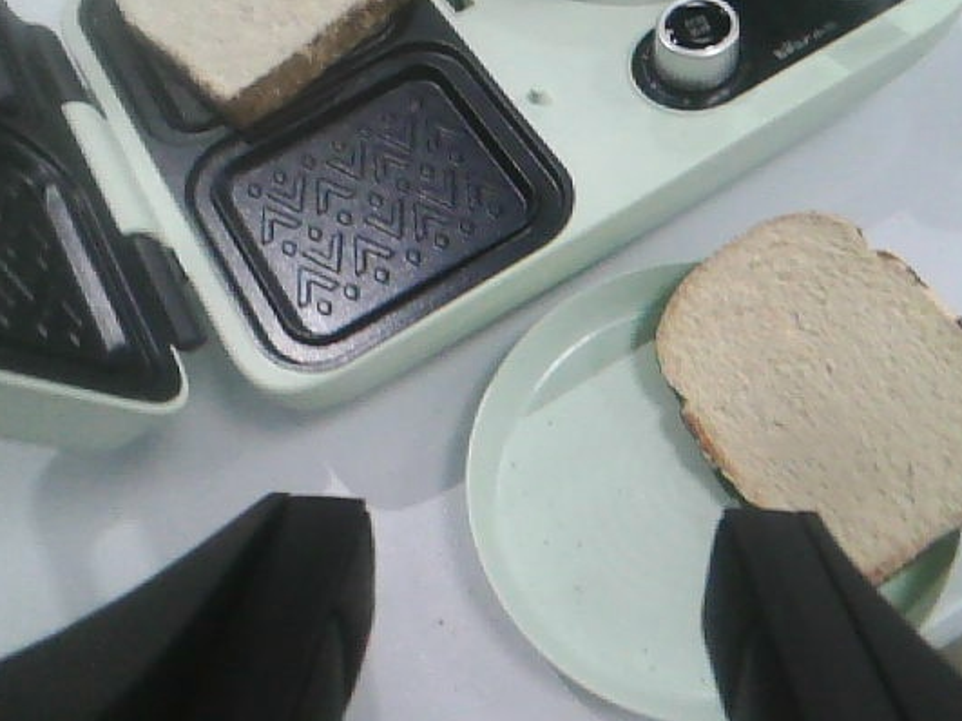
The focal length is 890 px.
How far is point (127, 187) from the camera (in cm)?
35.5
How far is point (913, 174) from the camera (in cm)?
40.8
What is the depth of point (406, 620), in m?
0.348
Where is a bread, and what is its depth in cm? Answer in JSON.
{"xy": [852, 403], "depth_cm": 33.0}
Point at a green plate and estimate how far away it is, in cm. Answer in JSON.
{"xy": [598, 500], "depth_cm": 35.4}
